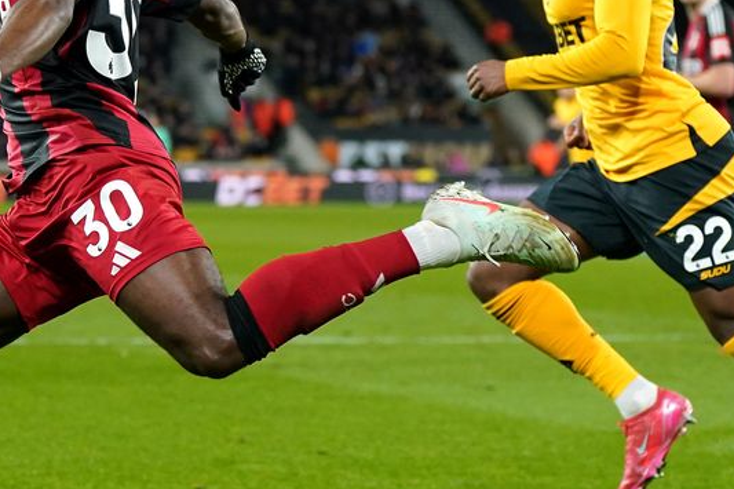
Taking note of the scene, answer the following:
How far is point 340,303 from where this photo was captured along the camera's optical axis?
8990 millimetres

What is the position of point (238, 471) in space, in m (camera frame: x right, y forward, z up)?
(-0.47, 13.85, -0.83)

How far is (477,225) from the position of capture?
9.32 meters

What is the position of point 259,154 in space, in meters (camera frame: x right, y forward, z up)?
(-1.90, 66.96, 1.58)

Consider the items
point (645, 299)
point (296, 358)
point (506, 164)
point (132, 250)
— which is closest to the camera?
point (132, 250)

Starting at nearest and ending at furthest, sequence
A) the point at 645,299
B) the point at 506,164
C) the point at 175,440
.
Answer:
the point at 175,440
the point at 645,299
the point at 506,164

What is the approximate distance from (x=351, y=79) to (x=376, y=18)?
5.91 meters

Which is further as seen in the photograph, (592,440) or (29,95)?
(592,440)

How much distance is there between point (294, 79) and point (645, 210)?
6029 cm

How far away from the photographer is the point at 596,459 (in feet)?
47.8

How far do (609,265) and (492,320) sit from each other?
11.4m

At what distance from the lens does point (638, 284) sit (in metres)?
32.5

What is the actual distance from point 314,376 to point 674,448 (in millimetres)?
5060

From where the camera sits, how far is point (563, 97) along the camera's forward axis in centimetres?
4189

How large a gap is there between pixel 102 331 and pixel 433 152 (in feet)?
139

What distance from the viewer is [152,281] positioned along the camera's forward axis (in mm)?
8857

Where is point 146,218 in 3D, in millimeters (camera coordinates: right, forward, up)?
(-519, 8917, 62)

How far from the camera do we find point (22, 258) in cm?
931

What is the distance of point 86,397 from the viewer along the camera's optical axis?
18.1 metres

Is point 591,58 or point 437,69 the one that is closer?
point 591,58

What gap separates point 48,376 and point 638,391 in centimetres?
783

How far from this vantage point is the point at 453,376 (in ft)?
65.3
